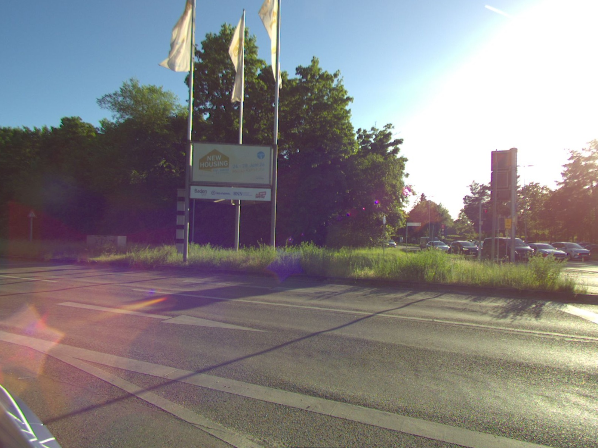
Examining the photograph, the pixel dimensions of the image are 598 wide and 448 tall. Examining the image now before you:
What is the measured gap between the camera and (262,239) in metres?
34.3

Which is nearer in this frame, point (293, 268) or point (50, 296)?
point (50, 296)

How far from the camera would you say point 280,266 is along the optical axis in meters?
11.5

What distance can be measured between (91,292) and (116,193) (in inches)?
1189

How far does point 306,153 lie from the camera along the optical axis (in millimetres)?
29975

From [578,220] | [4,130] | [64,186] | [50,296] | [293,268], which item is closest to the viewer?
[50,296]

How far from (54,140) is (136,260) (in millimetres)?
49902

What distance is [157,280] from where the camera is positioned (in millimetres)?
11044

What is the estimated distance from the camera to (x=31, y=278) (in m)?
11.7

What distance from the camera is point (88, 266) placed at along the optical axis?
50.0ft

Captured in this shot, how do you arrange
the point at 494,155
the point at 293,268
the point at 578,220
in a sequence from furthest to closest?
1. the point at 578,220
2. the point at 494,155
3. the point at 293,268

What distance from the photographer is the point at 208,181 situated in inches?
554

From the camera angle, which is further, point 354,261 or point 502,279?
point 354,261

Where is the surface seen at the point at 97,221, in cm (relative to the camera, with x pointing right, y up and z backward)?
(-2119, 22, -4013)

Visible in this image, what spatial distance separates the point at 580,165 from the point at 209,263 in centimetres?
7766

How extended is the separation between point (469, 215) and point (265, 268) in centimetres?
7052

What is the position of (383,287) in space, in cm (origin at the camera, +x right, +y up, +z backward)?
(224, -162, -977)

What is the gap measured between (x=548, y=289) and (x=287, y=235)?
25759mm

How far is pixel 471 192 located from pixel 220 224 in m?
58.5

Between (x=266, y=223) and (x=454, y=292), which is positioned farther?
(x=266, y=223)

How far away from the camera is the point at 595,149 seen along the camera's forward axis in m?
65.0

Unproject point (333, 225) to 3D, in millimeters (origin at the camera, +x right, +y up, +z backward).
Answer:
(3185, -137, -34198)

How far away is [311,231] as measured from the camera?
3217cm
